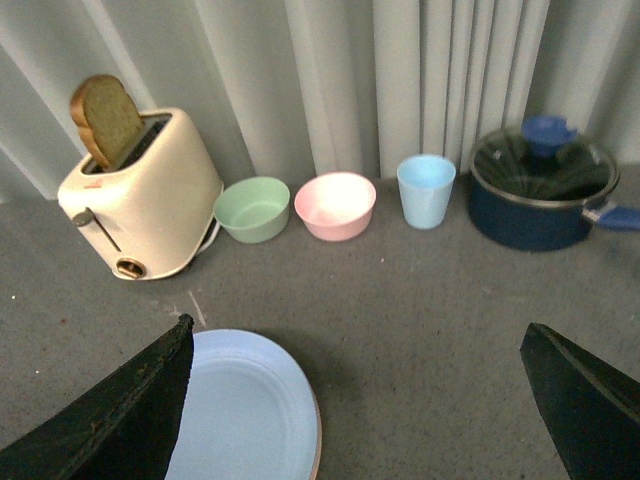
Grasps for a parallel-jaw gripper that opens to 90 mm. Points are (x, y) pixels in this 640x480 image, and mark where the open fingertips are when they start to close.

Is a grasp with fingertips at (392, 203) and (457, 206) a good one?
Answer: Yes

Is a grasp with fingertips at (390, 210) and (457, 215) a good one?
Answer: No

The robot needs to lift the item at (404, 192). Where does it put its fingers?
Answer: [[393, 203], [459, 203]]

